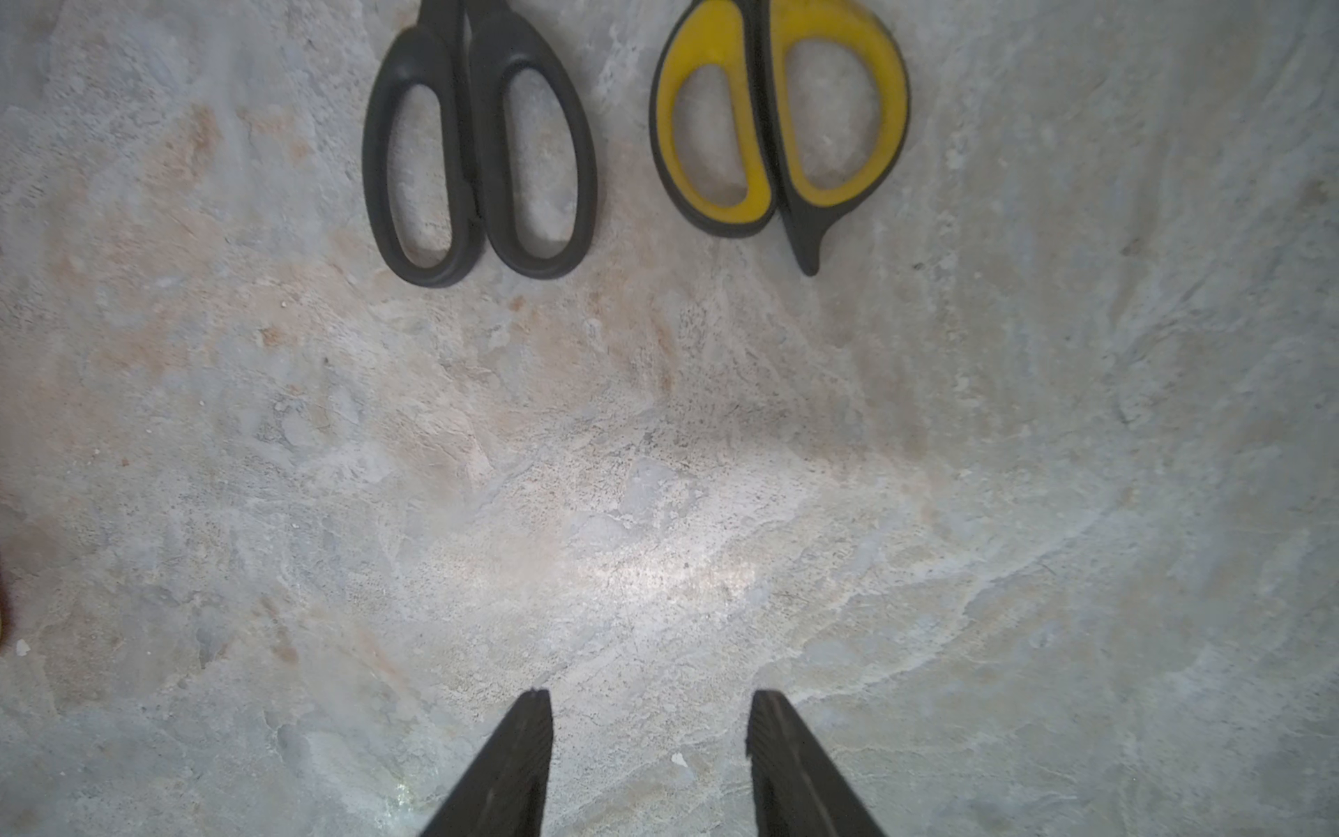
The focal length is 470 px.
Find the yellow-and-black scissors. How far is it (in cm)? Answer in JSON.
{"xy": [741, 36], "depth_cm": 12.2}
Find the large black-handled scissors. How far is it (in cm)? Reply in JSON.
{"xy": [429, 59], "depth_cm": 13.5}
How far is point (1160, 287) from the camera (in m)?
0.133
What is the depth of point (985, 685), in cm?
16.5
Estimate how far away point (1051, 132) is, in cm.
12.8
